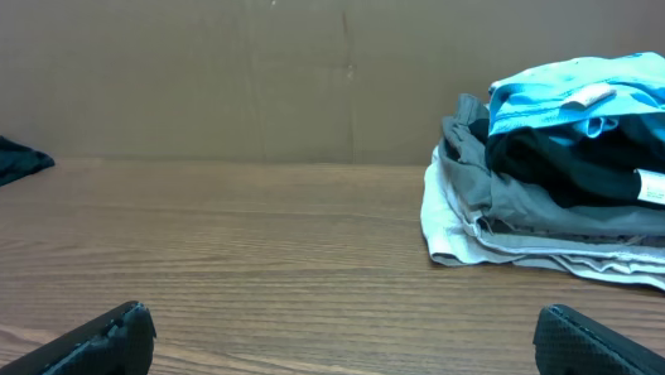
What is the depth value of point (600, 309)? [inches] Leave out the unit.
13.6

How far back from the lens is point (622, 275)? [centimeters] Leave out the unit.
36.9

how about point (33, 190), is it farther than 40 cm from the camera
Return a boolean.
true

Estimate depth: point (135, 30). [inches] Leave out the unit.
24.7

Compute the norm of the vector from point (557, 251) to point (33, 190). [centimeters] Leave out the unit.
71.8

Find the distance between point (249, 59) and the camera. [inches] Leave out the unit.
24.4

